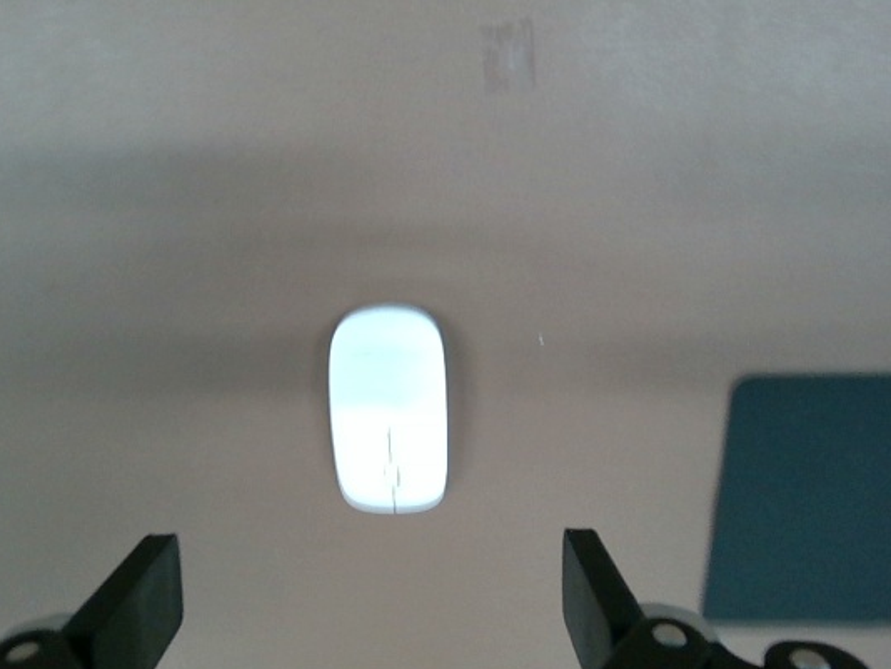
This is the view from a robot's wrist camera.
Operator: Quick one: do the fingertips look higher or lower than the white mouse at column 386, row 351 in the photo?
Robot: lower
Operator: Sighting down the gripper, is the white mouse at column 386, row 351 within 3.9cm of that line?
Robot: yes
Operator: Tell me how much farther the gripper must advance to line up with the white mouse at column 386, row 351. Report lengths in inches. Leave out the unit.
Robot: 6.3
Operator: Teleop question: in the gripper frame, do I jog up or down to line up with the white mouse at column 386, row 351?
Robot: up
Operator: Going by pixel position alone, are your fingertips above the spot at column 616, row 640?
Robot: yes
